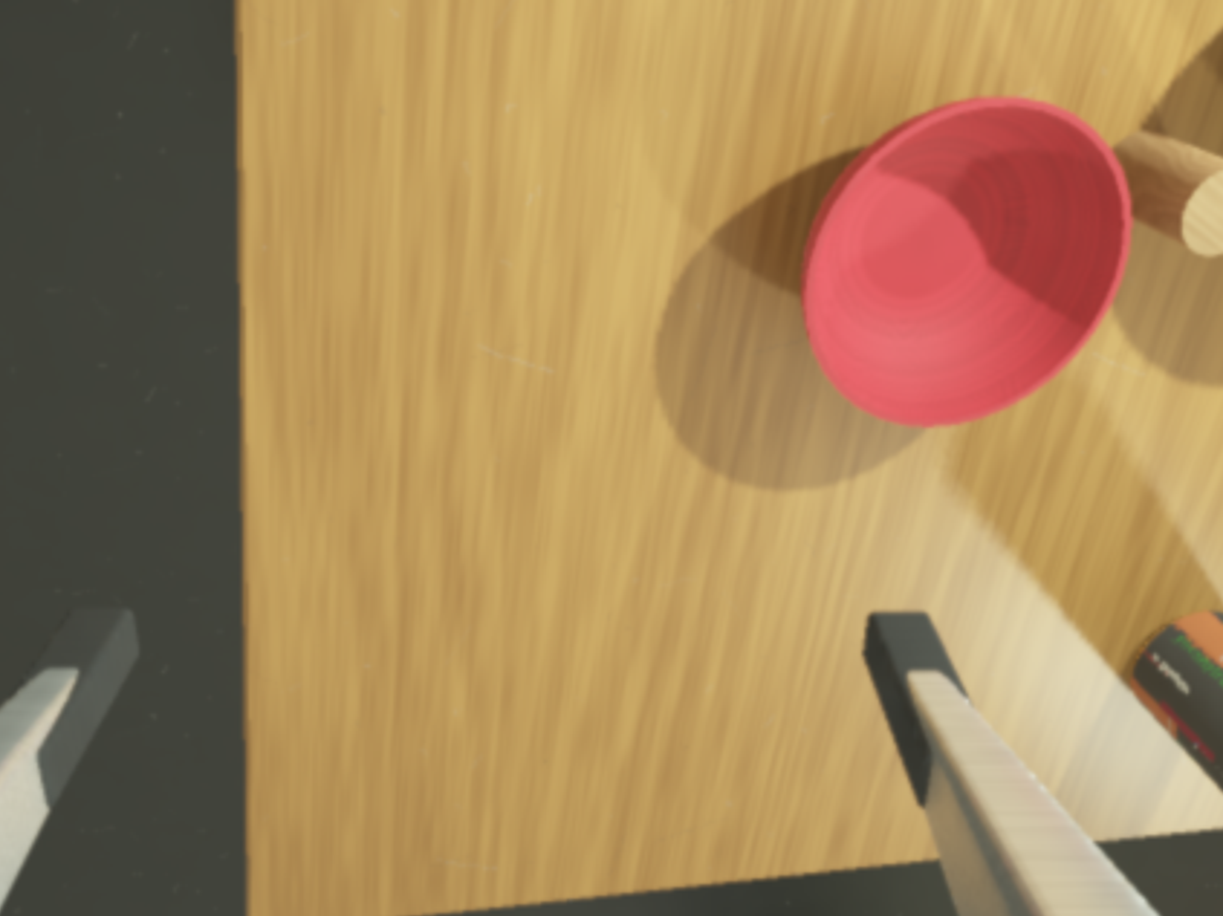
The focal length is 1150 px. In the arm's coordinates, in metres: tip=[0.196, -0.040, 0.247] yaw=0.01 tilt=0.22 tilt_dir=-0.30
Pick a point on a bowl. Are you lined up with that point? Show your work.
Bowl: at (964, 258)
Where the gripper would land: (385, 148)
Offset right in the image ≈ 0.228 m
Offset up in the image ≈ -0.057 m
Image right, in the arm's axes = (cos(yaw), sin(yaw)) = (cos(0.01), sin(0.01)) = (1.000, 0.010)
Image up, in the arm's axes = (-sin(yaw), cos(yaw)) = (-0.010, 1.000)
Move = offset right * image right + offset up * image up = 0.228 * (1.000, 0.010) + (-0.057) * (-0.010, 1.000) = (0.229, -0.055) m
New position = tip + move = (0.196, -0.040) + (0.229, -0.055) = (0.425, -0.095) m
Length of the move = sqrt(0.229^2 + (-0.055)^2) = 0.236 m
Lined up (within 0.02 m)? 0.236 >= 0.02, so no
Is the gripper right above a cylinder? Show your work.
Cylinder: at (1189, 192)
Where the gripper would land: (385, 148)
Offset right in the image ≈ 0.288 m
Offset up in the image ≈ -0.018 m
Image right, in the arm's axes = (cos(yaw), sin(yaw)) = (cos(0.01), sin(0.01)) = (1.000, 0.010)
Image up, in the arm's axes = (-sin(yaw), cos(yaw)) = (-0.010, 1.000)
Move = offset right * image right + offset up * image up = 0.288 * (1.000, 0.010) + (-0.018) * (-0.010, 1.000) = (0.288, -0.015) m
New position = tip + move = (0.196, -0.040) + (0.288, -0.015) = (0.484, -0.055) m
Length of the move = sqrt(0.288^2 + (-0.015)^2) = 0.288 m
Lined up (within 0.02 m)? 0.288 >= 0.02, so no
